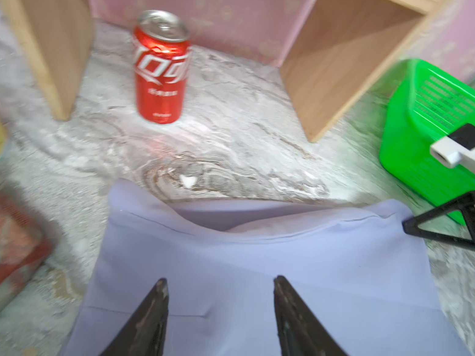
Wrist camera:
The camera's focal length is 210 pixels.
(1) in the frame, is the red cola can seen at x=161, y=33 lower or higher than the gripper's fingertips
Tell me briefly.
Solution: The red cola can seen at x=161, y=33 is higher in the frame.
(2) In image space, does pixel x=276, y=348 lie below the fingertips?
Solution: Yes.
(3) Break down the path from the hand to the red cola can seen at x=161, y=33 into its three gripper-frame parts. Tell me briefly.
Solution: Shift 2.5 inches left, 4.3 inches up and 7.3 inches forward.
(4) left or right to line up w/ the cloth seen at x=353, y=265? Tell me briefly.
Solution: Looks like right.
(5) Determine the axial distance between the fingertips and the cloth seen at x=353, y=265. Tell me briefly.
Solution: 4.7 inches along the approach axis.
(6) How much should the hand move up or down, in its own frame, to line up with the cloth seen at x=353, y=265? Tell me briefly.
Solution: You'd move 5.1 inches down.
